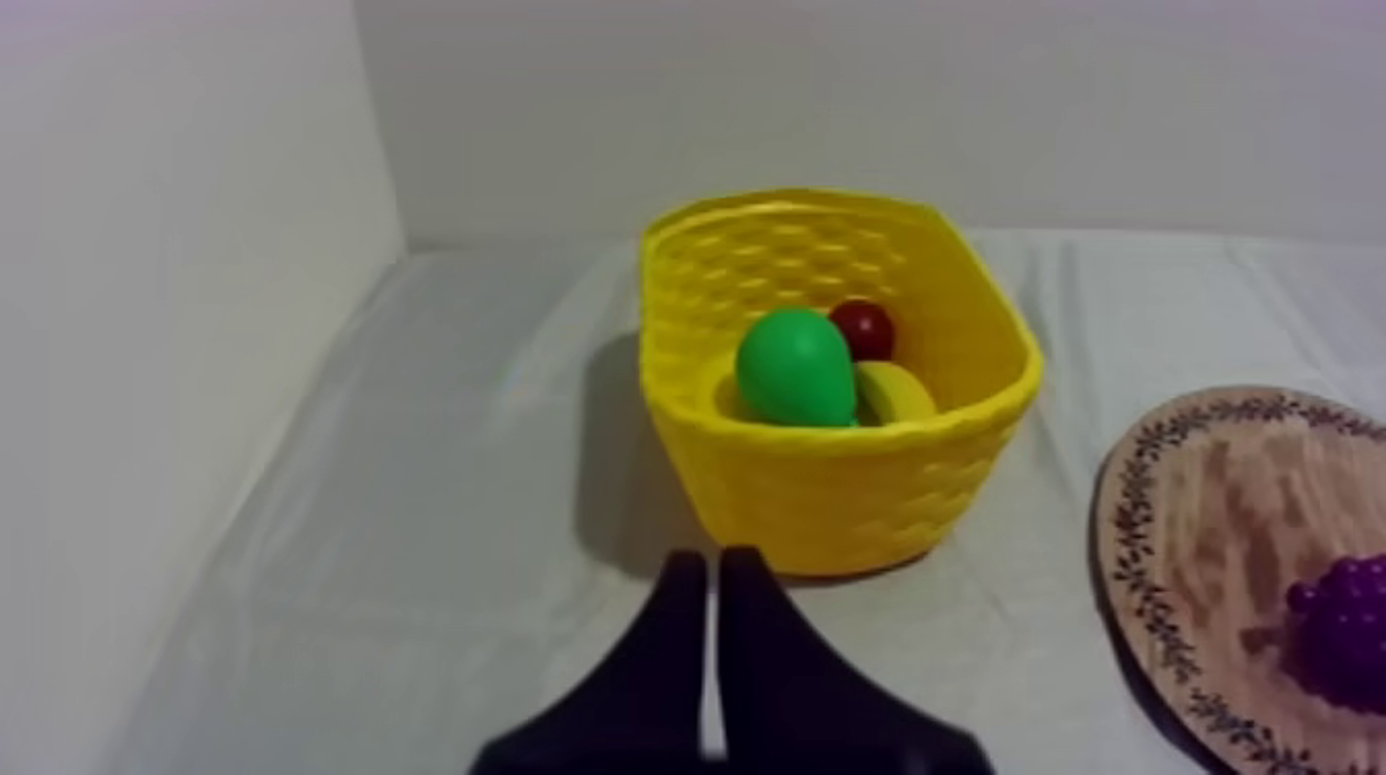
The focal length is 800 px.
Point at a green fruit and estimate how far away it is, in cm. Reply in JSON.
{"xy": [797, 380], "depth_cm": 43.0}
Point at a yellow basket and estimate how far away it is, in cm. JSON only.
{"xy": [844, 495], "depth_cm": 33.7}
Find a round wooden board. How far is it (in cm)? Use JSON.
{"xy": [1244, 475], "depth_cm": 39.3}
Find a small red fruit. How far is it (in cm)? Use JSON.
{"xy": [859, 316], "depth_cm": 50.1}
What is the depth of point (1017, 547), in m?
0.389
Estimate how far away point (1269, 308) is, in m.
0.544
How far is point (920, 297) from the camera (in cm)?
47.8
